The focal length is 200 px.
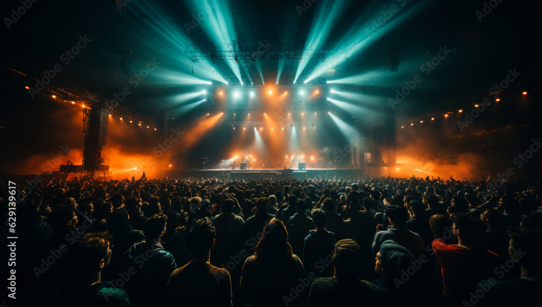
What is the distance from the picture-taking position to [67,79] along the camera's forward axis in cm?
1159

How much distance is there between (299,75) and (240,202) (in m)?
13.5

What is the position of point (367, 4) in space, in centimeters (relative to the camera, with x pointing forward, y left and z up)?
(778, -382, 592)

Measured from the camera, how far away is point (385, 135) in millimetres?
16484

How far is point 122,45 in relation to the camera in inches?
405

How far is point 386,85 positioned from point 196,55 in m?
13.3

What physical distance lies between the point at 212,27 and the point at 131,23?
11.5ft

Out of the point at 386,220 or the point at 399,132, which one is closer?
the point at 386,220

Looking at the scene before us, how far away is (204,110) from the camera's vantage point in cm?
2005

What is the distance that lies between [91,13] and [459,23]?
15.3 metres

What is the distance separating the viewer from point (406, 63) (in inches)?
470

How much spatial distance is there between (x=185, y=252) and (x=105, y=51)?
13184 millimetres

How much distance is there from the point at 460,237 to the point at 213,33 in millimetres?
11971

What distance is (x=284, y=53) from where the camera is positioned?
11.6m

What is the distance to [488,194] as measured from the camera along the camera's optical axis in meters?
5.62

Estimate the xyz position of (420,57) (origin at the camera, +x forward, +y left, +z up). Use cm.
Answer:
(1110, -846, 547)

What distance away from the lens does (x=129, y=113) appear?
17.1m

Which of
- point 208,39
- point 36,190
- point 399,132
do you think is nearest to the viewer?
point 36,190

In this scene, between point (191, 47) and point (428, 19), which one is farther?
point (191, 47)

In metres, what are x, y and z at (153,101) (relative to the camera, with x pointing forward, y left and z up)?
(17.36, 10.45, 4.61)

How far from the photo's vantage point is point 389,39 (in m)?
9.81

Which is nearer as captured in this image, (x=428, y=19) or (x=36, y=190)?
(x=36, y=190)

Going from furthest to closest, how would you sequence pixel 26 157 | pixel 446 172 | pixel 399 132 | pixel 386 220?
pixel 399 132, pixel 446 172, pixel 26 157, pixel 386 220
